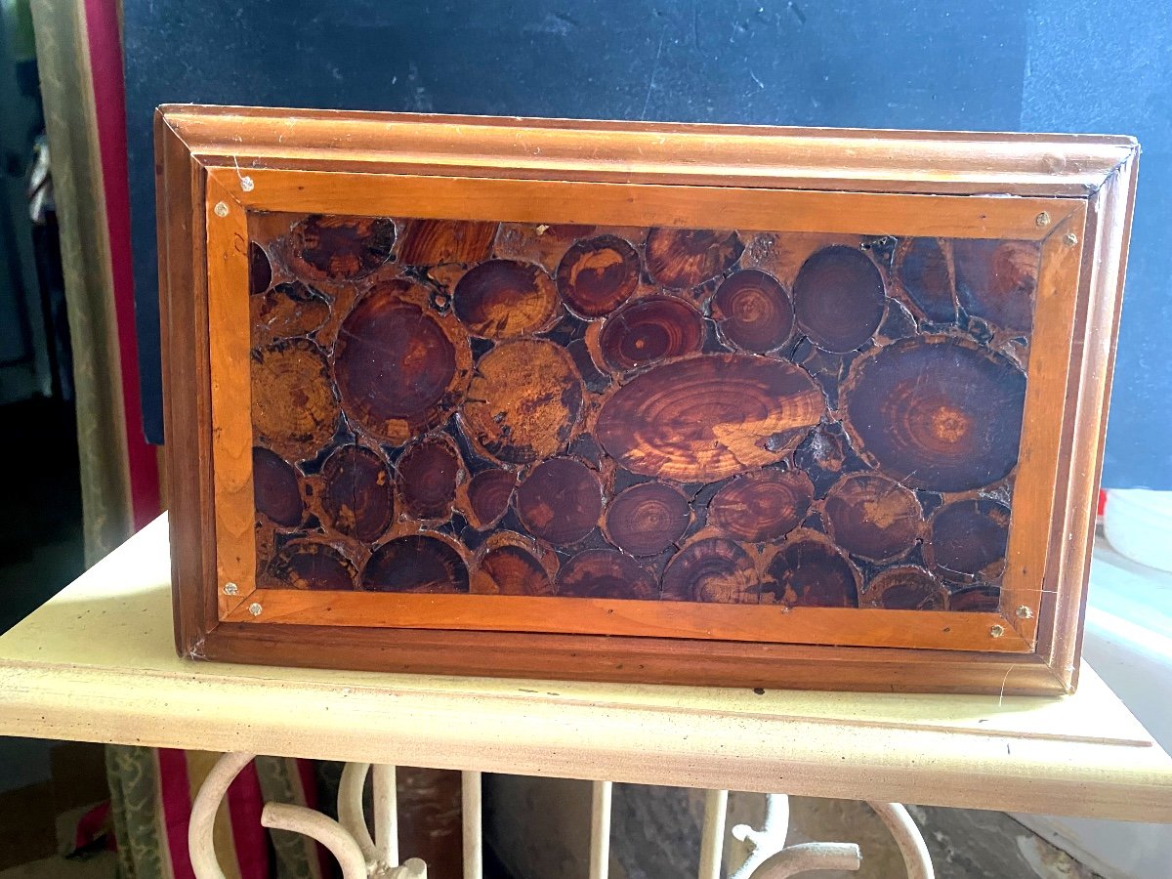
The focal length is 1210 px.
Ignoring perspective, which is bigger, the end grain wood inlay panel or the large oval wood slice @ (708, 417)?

The end grain wood inlay panel is the larger one.

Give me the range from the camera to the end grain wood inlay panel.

It's 48.2 cm away.

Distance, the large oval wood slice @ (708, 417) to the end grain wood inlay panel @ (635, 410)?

Close to 2.9 cm.

